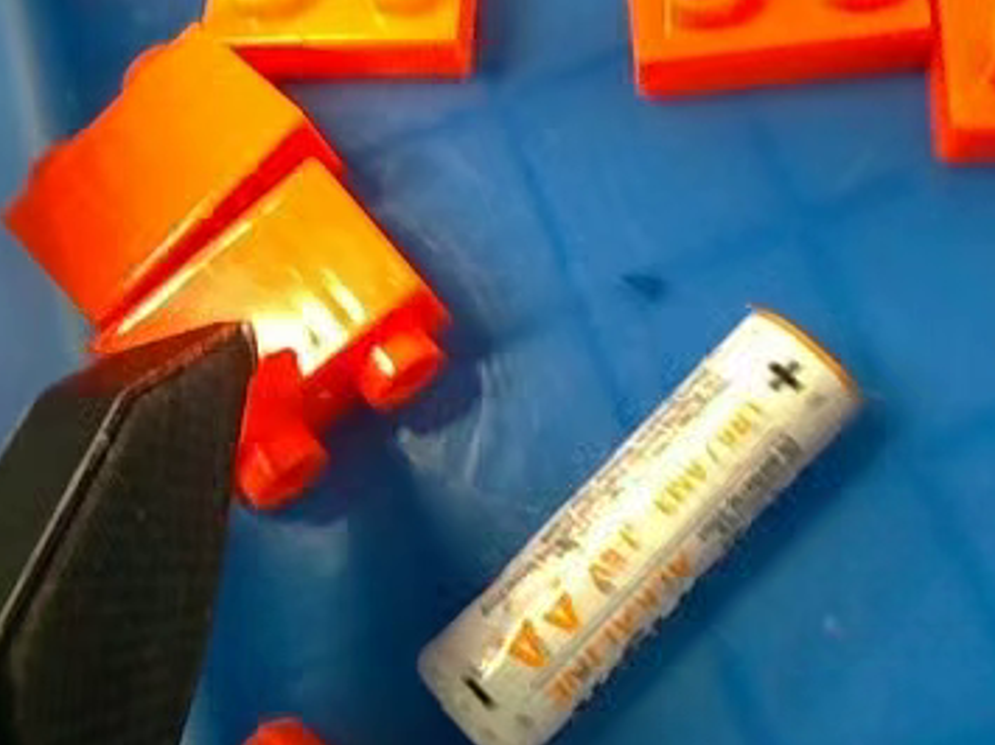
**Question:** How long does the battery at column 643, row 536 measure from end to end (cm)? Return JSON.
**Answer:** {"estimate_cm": 5.1}

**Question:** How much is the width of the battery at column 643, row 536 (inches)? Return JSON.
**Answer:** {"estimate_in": 0.5}

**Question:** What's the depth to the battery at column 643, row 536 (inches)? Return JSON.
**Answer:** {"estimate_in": 4.2}

